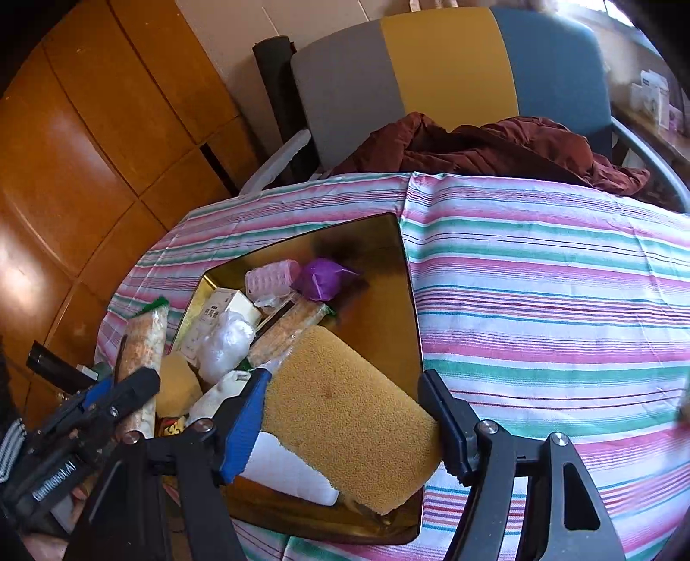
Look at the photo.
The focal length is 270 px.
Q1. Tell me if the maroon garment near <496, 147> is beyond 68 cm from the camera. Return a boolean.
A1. false

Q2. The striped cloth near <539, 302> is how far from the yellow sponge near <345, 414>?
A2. about 21.8 cm

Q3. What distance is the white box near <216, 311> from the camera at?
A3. about 27.3 cm

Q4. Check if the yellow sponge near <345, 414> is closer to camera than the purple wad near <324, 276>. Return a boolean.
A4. true

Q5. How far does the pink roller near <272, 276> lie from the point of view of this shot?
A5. about 30.0 cm

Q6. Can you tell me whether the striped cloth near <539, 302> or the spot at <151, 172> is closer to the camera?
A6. the striped cloth near <539, 302>

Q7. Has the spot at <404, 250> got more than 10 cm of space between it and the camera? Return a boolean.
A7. true

